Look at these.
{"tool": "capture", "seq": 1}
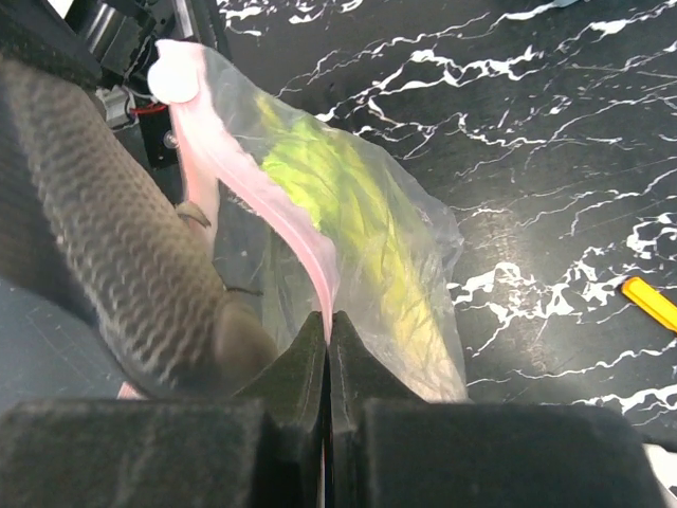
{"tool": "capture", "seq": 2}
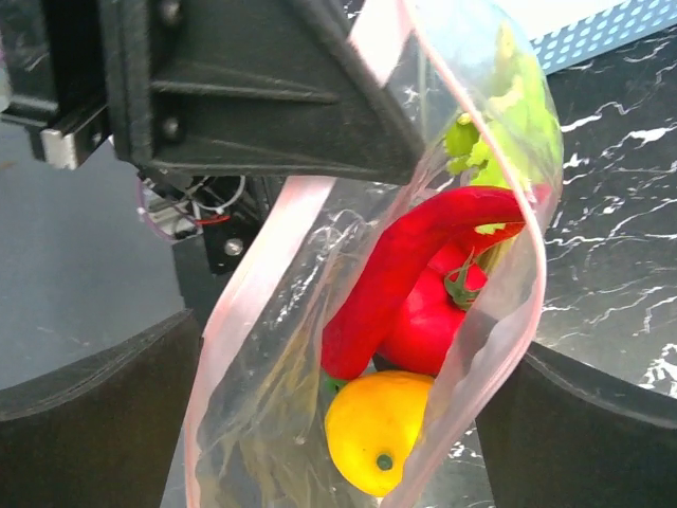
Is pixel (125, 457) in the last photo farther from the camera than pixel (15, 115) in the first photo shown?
no
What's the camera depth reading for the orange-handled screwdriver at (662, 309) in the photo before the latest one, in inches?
around 14.8 inches
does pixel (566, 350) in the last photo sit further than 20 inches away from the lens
no
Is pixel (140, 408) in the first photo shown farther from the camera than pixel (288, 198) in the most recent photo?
no
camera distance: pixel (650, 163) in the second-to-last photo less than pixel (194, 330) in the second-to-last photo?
no
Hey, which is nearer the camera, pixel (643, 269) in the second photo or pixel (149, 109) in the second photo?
pixel (149, 109) in the second photo
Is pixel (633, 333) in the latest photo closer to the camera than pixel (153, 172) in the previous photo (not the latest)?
yes
